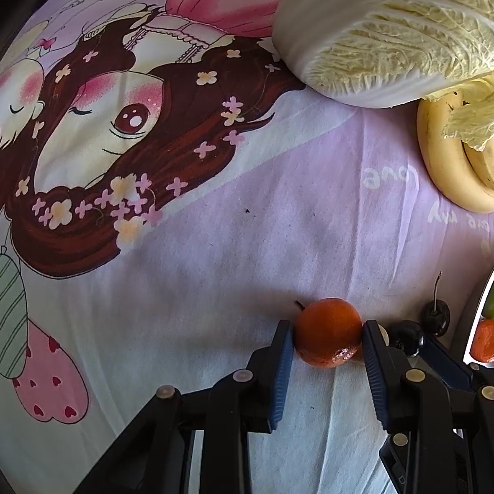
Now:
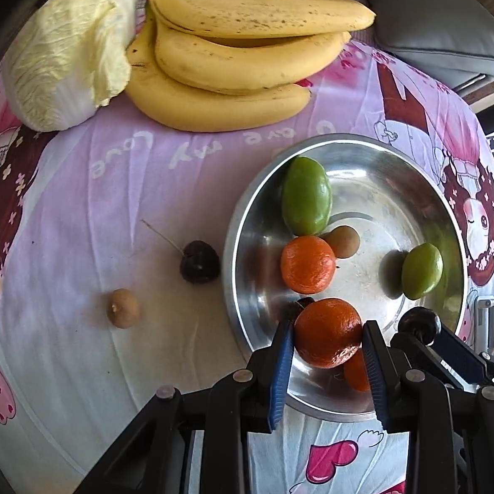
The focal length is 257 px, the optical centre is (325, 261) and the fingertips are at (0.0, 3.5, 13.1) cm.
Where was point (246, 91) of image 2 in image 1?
out of view
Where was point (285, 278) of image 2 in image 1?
[474, 349]
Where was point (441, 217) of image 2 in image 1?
out of view
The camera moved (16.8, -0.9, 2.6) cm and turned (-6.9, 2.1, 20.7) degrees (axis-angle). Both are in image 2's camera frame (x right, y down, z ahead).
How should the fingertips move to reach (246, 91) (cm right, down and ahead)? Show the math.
Match in image 1: out of view, so can't triangulate
Depth by eye ≈ 15.1 cm
Right of the camera ≈ -5.8 cm
Down from the camera ≈ -12.4 cm
Offset = (right, down, depth) − fingertips = (-5.8, -12.4, 15.1) − (0.0, 3.5, 13.1) = (-5.8, -15.9, 2.0) cm
Between the fingers? no
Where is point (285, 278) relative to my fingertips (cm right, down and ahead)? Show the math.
Match in image 1: (474, 349)
Lens distortion: too large to triangulate
Depth by eye ≈ 17.4 cm
Right of the camera = (x − centre x) × depth / focal length = (285 − 325) × 17.4 / 257 = -2.7 cm
Down from the camera = (y − centre y) × depth / focal length = (278 − 261) × 17.4 / 257 = 1.2 cm
Offset = (right, down, depth) − fingertips = (-2.7, 1.2, 17.4) − (0.0, 3.5, 13.1) = (-2.7, -2.3, 4.3) cm
Between the fingers? no
